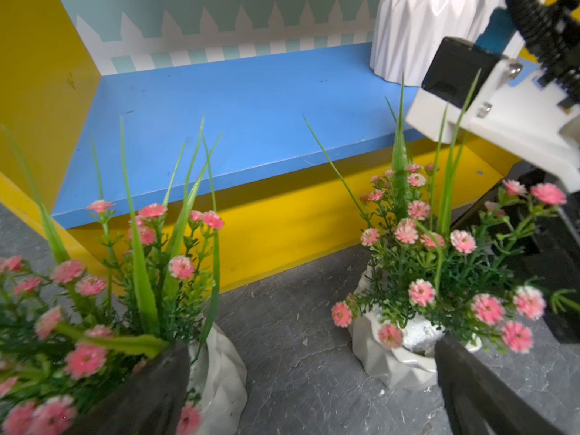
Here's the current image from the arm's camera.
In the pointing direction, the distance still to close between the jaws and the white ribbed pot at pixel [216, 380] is 1.1in.
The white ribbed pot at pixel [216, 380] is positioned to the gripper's left.
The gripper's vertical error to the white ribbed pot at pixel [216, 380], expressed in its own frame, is 2.5in down.
